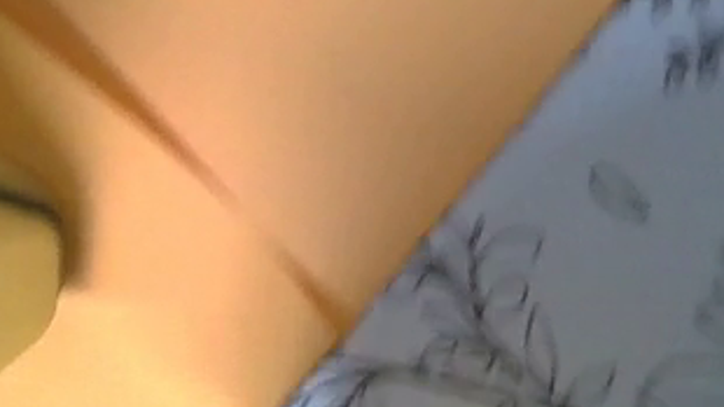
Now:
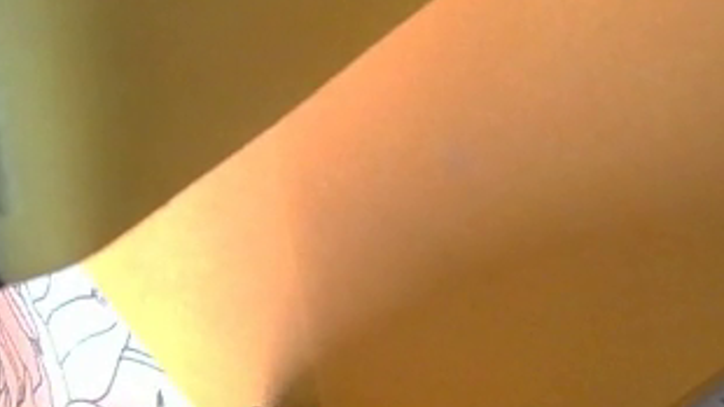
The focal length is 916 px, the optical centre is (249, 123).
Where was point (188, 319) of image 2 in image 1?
out of view
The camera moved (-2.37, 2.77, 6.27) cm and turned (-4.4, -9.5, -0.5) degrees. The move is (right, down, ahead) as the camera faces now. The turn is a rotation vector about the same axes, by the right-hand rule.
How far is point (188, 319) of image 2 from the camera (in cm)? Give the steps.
In image 1: out of view, so can't triangulate
Estimated depth ≈ 9.8 cm
